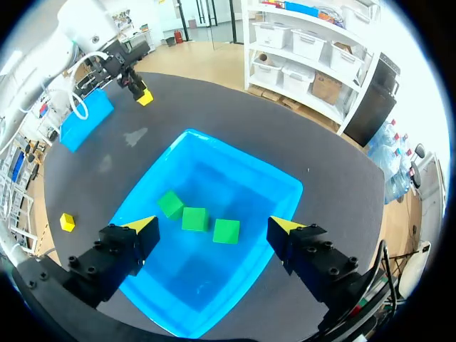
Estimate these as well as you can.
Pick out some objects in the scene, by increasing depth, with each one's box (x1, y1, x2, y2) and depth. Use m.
1. blue plastic tray: [111, 130, 303, 338], 0.163 m
2. green cube: [213, 219, 240, 244], 0.167 m
3. green cube: [182, 207, 209, 232], 0.178 m
4. green cube: [157, 190, 185, 220], 0.191 m
5. white shelf: [249, 42, 361, 93], 0.756 m
6. cardboard box: [312, 71, 342, 105], 0.984 m
7. white storage bin: [282, 63, 315, 95], 1.009 m
8. white shelf: [249, 76, 343, 125], 1.034 m
9. white storage bin: [253, 60, 282, 86], 1.170 m

